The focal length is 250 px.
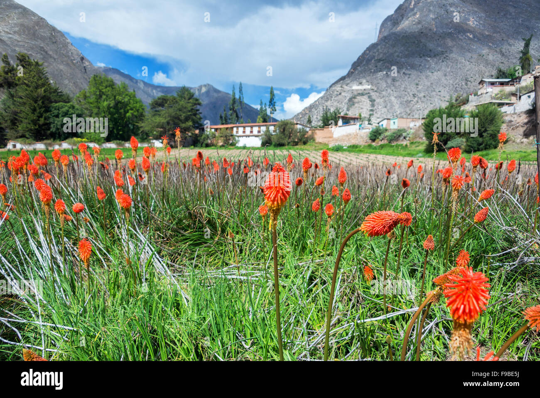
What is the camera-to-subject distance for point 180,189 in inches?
143

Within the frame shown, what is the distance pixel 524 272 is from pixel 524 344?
79 centimetres

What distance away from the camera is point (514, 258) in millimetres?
2154

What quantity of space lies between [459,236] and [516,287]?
60 centimetres

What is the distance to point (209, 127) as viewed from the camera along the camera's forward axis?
55344 mm

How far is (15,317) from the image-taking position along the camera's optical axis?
1.66 meters

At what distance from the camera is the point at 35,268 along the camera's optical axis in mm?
1854

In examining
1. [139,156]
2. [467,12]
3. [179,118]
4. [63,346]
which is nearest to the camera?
[63,346]

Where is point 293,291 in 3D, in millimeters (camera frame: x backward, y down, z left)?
(-1857, 686, -174)

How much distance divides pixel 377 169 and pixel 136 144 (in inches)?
172

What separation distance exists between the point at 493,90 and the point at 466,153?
167ft

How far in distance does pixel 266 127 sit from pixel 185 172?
184 feet

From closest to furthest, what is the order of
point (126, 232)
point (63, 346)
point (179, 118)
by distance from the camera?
point (63, 346), point (126, 232), point (179, 118)

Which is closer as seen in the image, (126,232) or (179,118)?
(126,232)

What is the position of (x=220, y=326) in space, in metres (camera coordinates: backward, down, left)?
(-1.43, 0.73, 0.28)

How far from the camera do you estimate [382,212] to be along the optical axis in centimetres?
75

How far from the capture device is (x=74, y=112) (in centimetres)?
4166

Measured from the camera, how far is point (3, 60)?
104 ft

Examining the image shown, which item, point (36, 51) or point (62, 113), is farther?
point (62, 113)

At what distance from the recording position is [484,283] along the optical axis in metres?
0.62

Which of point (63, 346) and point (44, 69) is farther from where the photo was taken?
point (44, 69)

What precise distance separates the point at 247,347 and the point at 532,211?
298cm

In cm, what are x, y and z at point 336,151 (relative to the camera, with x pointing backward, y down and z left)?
(-2492, -474, -662)
